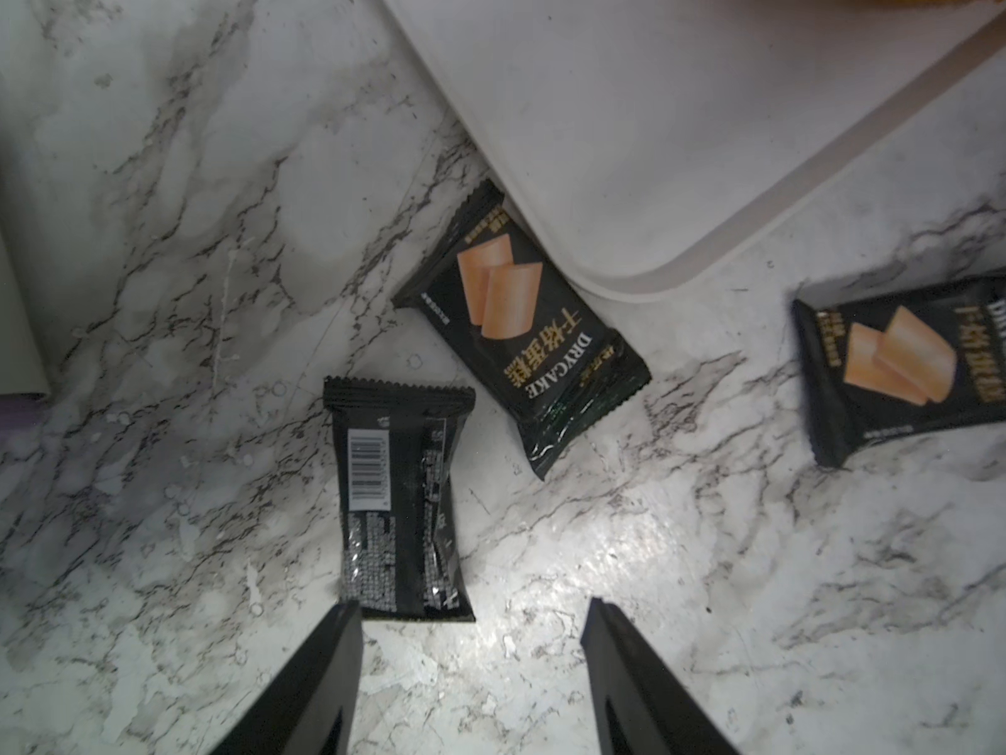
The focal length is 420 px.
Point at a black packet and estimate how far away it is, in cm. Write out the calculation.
Pixel: (937, 357)
Opposite edges: (918, 289), (946, 428)
Size in the image = √((946 - 918)² + (428 - 289)²) = 142 px
True size ≈ 4.1 cm
Distance from the camera = focal length × true size / size in the image = 420 × 4.1 / 142 = 12.1 cm
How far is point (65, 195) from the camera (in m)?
0.151
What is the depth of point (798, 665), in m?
0.152
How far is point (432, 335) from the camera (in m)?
0.151
